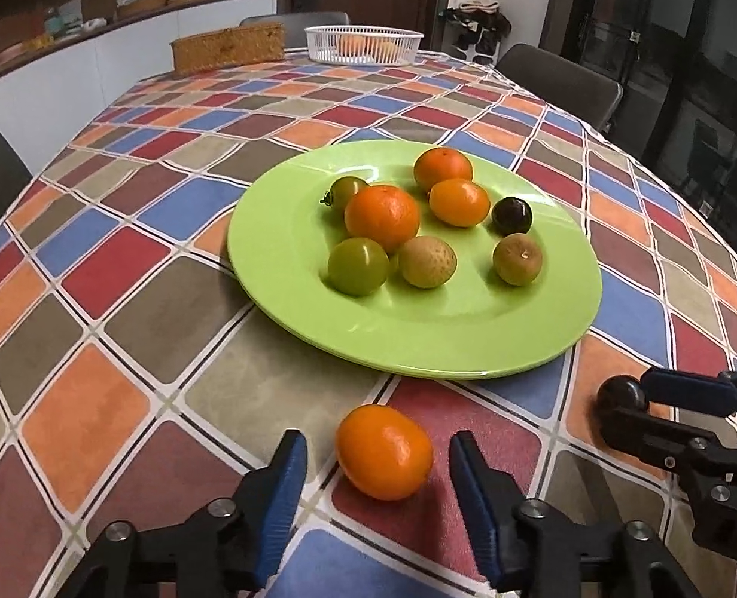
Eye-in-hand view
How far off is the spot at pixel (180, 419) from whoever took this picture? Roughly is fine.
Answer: about 5 inches
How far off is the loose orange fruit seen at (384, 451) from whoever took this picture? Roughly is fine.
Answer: about 4 inches
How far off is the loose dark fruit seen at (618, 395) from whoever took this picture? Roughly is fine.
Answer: about 5 inches
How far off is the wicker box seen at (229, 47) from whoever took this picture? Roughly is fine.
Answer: about 25 inches
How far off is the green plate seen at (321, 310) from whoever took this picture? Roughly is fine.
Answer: about 6 inches
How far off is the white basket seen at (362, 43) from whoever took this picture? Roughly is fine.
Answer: about 25 inches
